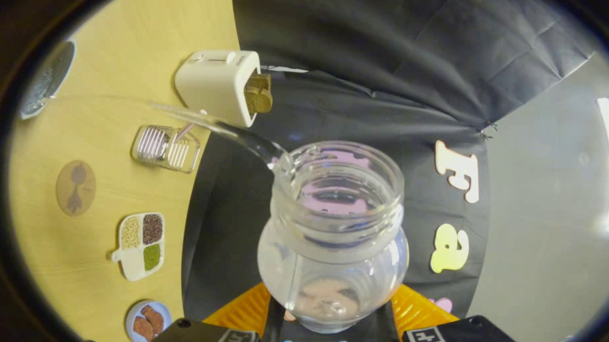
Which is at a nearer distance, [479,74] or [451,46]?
[451,46]

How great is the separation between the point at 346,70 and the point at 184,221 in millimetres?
883

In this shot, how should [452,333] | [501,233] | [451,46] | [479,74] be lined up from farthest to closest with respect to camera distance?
1. [501,233]
2. [479,74]
3. [451,46]
4. [452,333]

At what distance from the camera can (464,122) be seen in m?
0.921

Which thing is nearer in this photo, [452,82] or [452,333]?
[452,333]

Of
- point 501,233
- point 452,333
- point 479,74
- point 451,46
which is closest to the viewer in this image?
point 452,333

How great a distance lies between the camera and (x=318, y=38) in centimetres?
68.2

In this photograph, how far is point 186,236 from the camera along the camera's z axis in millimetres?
630

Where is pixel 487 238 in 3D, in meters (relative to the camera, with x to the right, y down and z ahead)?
(0.939, 0.382, 0.772)

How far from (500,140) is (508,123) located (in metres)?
0.140

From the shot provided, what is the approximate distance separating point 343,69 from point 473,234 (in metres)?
1.050

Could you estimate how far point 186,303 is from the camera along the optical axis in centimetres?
54.1

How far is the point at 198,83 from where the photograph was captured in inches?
14.24

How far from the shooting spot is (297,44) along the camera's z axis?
2.393ft

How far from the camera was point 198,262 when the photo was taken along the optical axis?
61.0 cm

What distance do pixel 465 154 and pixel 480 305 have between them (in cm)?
97.9

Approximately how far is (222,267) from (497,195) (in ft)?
4.534

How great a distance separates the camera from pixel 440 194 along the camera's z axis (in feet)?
2.584

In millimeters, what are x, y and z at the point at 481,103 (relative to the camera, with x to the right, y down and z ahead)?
(862, -427, 773)

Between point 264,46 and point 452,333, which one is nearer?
point 452,333

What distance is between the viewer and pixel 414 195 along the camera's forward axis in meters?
0.771

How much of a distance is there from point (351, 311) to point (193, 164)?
42.6cm

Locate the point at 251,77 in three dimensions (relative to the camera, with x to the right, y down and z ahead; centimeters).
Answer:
(-12.2, -23.5, 42.9)
